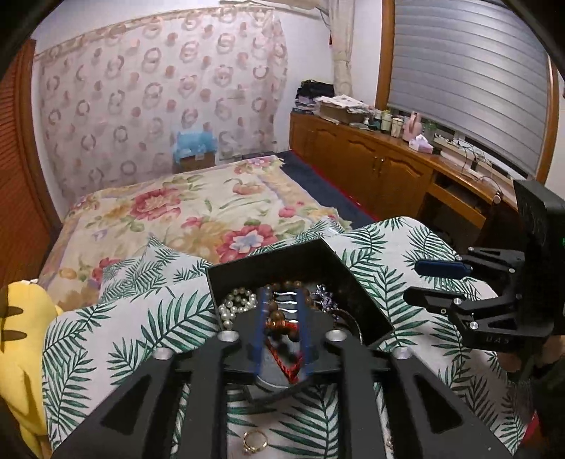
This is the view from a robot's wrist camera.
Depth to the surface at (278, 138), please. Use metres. 2.060 m
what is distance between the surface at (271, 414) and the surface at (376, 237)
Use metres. 0.294 m
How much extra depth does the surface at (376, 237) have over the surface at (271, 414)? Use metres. 0.189 m
